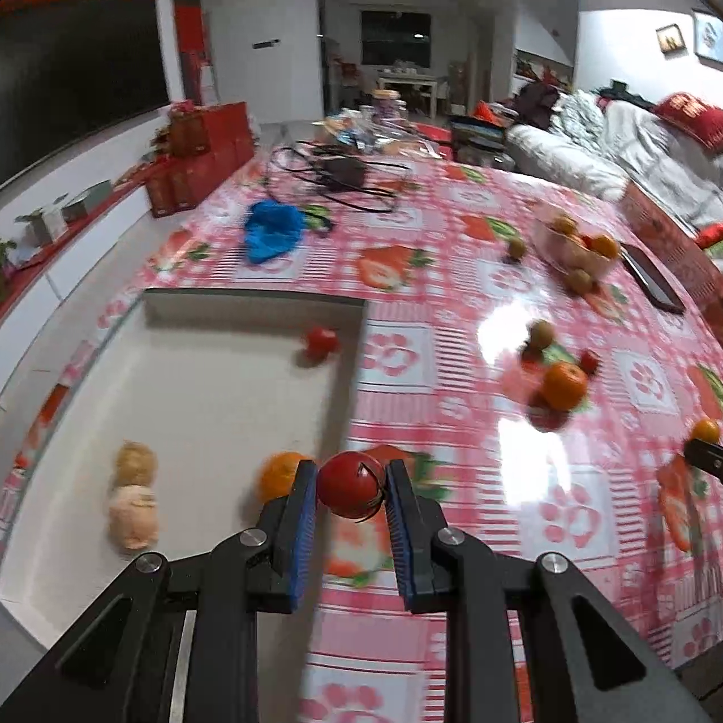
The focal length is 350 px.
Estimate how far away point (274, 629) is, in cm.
14.2
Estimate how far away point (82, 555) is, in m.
0.155
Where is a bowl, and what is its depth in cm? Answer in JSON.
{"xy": [557, 249], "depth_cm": 31.9}
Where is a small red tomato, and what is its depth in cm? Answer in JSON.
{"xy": [350, 478], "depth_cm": 10.7}
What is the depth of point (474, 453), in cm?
20.7
